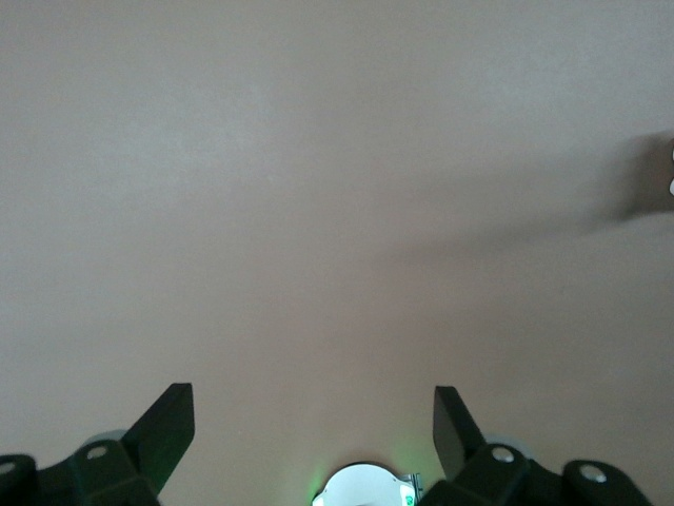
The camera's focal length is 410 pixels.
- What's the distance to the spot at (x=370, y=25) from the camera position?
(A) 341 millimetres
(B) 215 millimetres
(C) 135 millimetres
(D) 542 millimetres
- D
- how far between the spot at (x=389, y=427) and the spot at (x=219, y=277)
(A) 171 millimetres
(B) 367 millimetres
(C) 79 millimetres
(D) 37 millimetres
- B
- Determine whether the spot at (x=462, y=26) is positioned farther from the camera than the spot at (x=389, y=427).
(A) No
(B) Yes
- A
